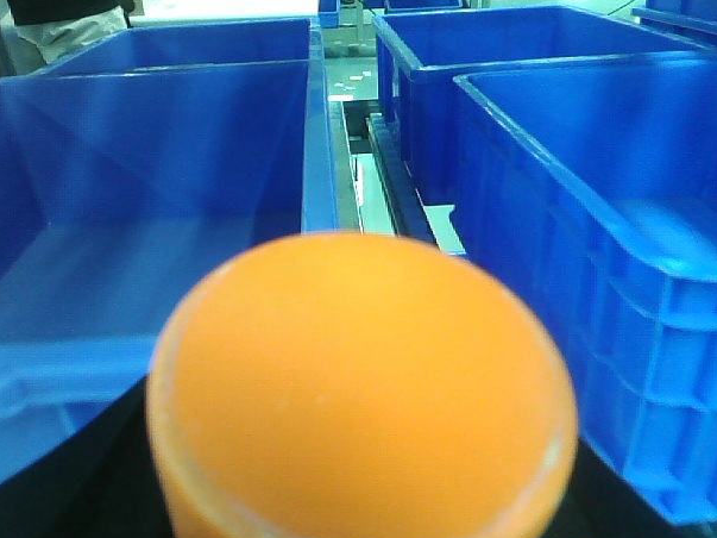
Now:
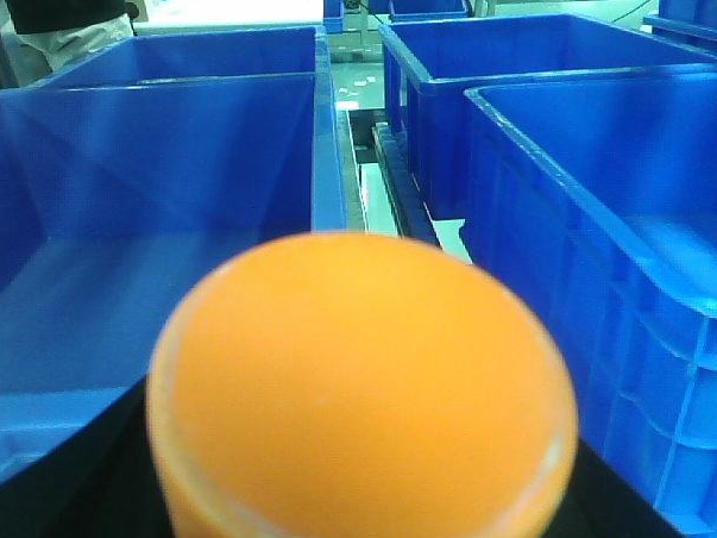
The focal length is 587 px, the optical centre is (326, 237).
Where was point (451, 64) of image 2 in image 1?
[442, 53]
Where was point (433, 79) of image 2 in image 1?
[423, 66]
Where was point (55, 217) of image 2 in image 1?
[55, 202]
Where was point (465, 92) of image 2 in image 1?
[454, 78]
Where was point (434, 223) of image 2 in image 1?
[425, 207]
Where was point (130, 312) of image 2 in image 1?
[129, 293]
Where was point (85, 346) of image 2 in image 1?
[86, 325]
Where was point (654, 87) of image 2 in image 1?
[638, 73]
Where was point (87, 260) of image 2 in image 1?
[86, 244]
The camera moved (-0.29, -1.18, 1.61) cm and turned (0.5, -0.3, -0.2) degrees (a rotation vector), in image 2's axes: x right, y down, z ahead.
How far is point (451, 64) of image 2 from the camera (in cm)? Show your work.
Match in image 1: (442, 53)
Lens distortion: small
With the camera's turn undone = (442, 53) rotated by (-0.5, 0.3, 0.2) degrees = (446, 59)
Disparity in x = 446 - 451 = -5 px, too small to triangulate
Estimated depth ≈ 93.8 cm
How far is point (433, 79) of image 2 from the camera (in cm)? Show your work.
Match in image 1: (423, 66)
Lens distortion: small
With the camera's turn undone = (423, 66) rotated by (-0.5, 0.3, 0.2) degrees = (427, 72)
Disparity in y = 72 - 79 = -7 px, too small to triangulate
Estimated depth ≈ 61.3 cm
